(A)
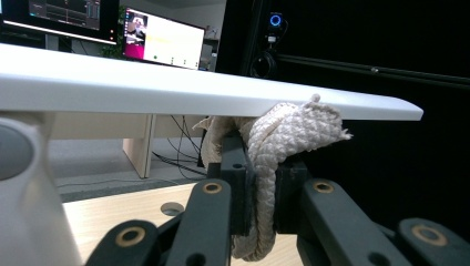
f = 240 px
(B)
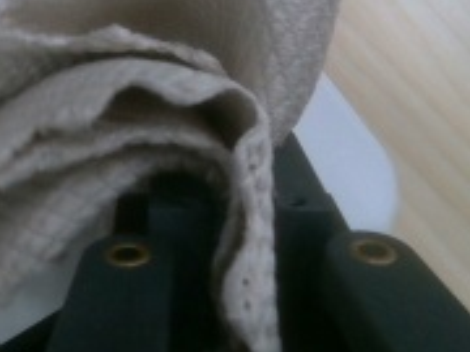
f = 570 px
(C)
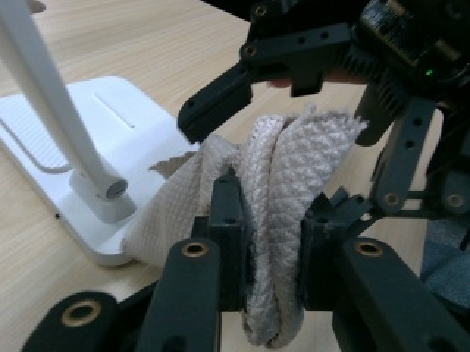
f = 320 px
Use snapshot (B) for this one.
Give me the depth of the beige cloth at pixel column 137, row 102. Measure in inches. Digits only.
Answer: 3.2
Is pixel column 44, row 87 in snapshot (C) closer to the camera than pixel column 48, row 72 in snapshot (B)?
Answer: no
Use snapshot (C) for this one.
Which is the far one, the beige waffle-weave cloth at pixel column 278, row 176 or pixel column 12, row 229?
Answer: pixel column 12, row 229
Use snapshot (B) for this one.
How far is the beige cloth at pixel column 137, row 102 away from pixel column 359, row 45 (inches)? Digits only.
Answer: 4.0
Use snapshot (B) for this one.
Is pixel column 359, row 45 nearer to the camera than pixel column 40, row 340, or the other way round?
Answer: pixel column 40, row 340
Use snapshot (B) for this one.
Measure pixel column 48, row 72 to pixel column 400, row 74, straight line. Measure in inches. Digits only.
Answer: 4.5
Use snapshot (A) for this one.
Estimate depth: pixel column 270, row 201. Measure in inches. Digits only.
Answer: 3.2
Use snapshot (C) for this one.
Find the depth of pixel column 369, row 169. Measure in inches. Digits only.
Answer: 12.4
